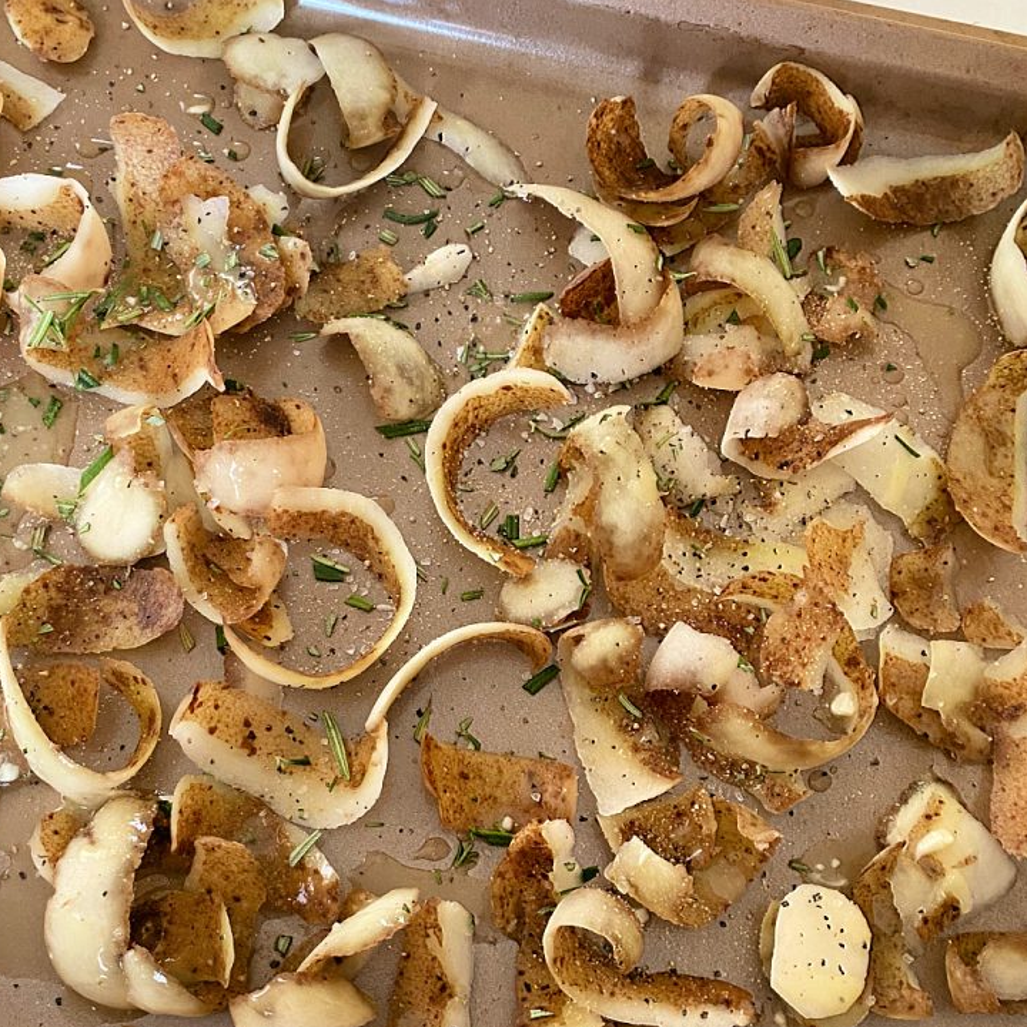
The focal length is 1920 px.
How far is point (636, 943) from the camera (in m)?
0.523
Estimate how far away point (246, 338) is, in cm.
56.2
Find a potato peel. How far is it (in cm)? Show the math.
Location: (933, 184)
Edge pixels: (840, 194), (1022, 174)
Span in the image = √((1022 - 840)² + (194 - 174)²) = 183 px
Actual span ≈ 5.4 cm
Depth = focal length × actual span / span in the image = 1920 × 5.4 / 183 = 56.7 cm
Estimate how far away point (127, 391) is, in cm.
55.0
